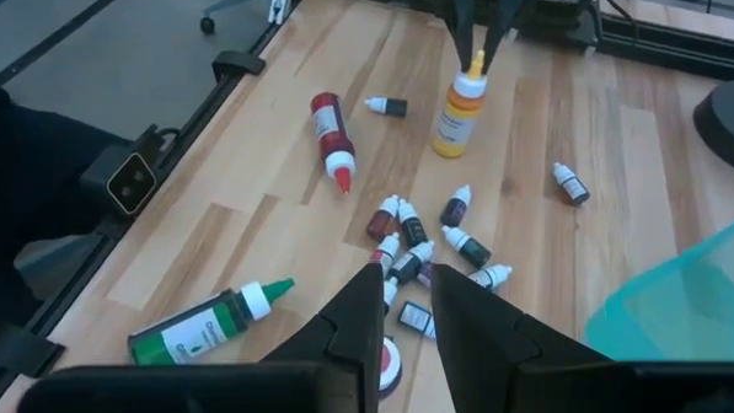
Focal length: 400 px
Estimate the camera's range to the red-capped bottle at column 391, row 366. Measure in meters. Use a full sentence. The estimated depth of the red-capped bottle at column 391, row 366 from the camera is 0.214 m.
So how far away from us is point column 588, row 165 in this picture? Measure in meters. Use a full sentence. The z-distance from the camera to point column 588, row 165 is 0.437 m.
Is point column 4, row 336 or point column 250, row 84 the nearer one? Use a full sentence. Comparing point column 4, row 336 and point column 250, row 84, the smaller distance from the camera belongs to point column 4, row 336.
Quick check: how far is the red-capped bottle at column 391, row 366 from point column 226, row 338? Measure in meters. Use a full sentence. The red-capped bottle at column 391, row 366 and point column 226, row 338 are 0.141 m apart.
